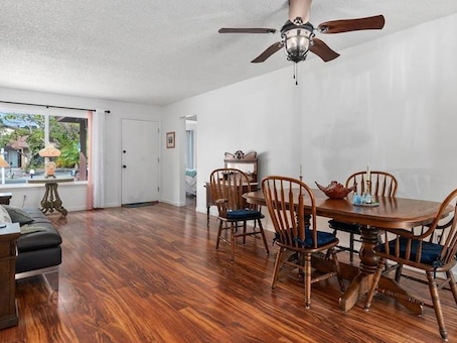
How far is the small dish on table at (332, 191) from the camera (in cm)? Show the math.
Endpoints: (318, 188), (353, 188)
Physical span ≈ 32.1 cm
Span in the image = 353 - 318 = 35 px
Focal length ≈ 290 px
Distance = focal length · physical span / span in the image = 290 · 32.1 / 35 = 266.0 cm
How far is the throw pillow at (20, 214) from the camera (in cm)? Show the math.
Endpoints: (4, 208), (33, 219)
Physical span ≈ 32.8 cm
Span in the image = √((33 - 4)² + (219 - 208)²) = 31 px
Distance = focal length · physical span / span in the image = 290 · 32.8 / 31 = 306.8 cm
